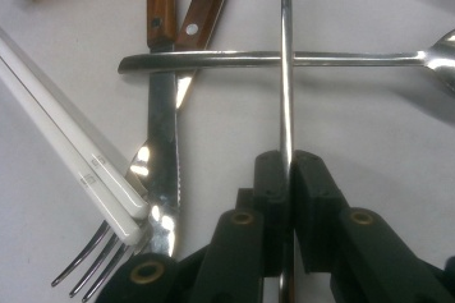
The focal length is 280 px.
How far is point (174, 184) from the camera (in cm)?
11.1
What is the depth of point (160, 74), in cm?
12.5
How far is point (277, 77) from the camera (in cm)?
12.5
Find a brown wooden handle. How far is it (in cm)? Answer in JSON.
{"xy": [162, 27], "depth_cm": 12.7}
